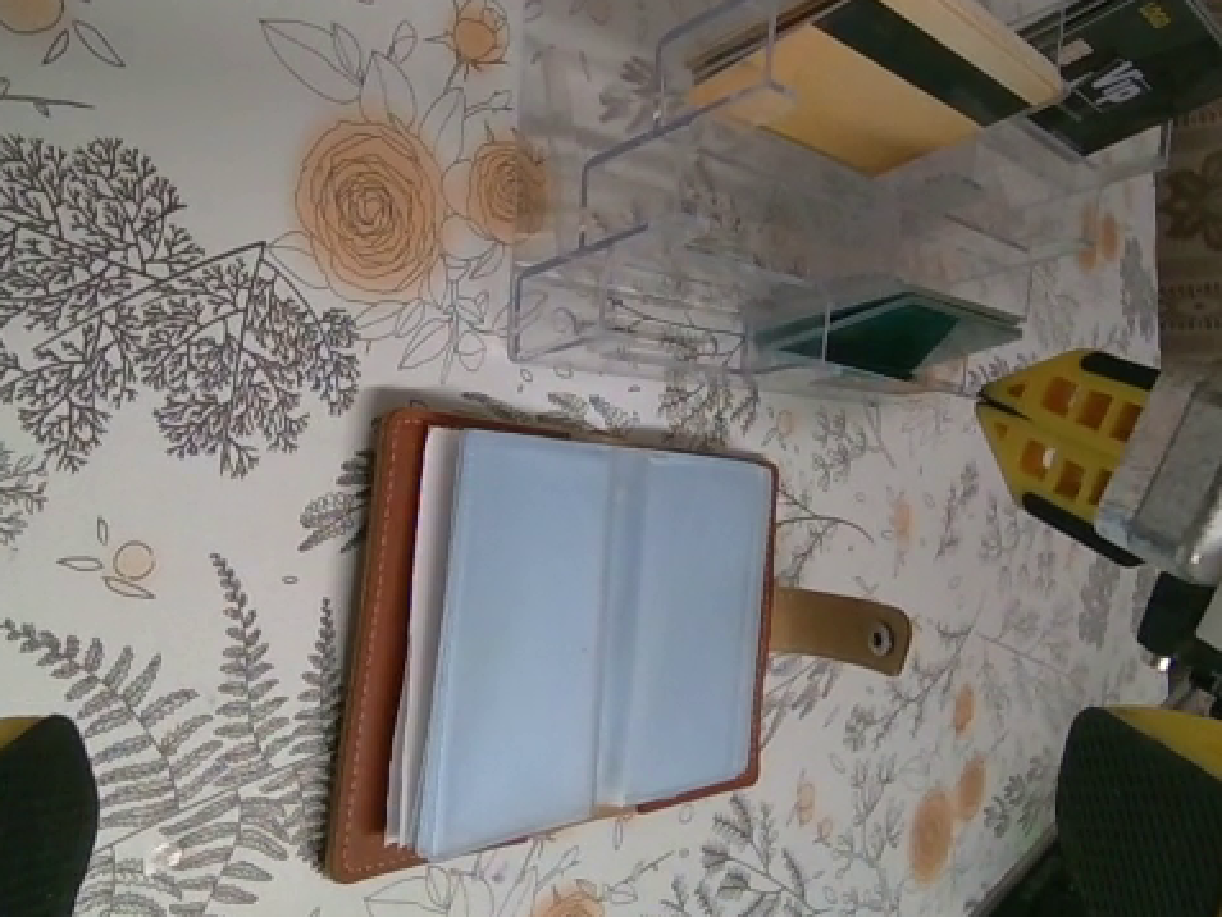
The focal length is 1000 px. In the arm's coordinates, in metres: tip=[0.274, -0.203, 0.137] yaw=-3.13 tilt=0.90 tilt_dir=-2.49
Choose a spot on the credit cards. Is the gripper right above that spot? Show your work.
Credit cards: pixel (885, 65)
Spot straight below the gripper: (89, 605)
Error right in the picture ≈ 0.140 m
Error up in the picture ≈ 0.112 m
Picture right, in the arm's axes = (cos(yaw), sin(yaw)) = (cos(-3.13), sin(-3.13)) = (-1.000, -0.012)
Picture up, in the arm's axes = (-sin(yaw), cos(yaw)) = (0.012, -1.000)
Move = error right × picture right + error up × picture up = 0.140 × (-1.000, -0.012) + 0.112 × (0.012, -1.000) = (-0.139, -0.114) m
New position = tip + move = (0.274, -0.203) + (-0.139, -0.114) = (0.135, -0.317) m
Length of the move = √((-0.139)² + (-0.114)²) = 0.180 m
Lined up (within 0.02 m)? 0.180 ≥ 0.02, so no
